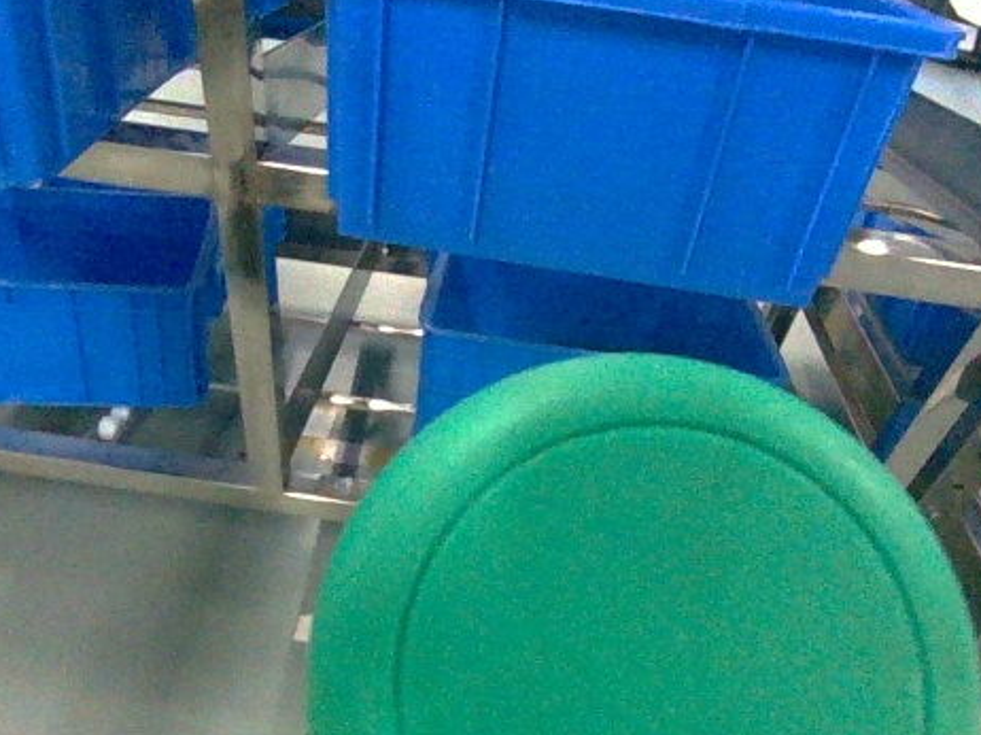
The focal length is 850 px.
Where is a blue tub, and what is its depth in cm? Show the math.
Pixel: (648, 109)
Edges: (329, 58), (883, 142)
Size in pixels = sqrt((883 - 329)**2 + (142 - 58)**2) = 560 px
Real size ~ 32.6 cm
Distance = focal length * real size / size in pixels = 850 * 32.6 / 560 = 49.5 cm
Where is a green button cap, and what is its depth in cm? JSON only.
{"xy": [648, 676], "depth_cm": 6.8}
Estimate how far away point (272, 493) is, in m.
0.97
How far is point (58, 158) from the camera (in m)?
0.58
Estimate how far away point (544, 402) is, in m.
0.07
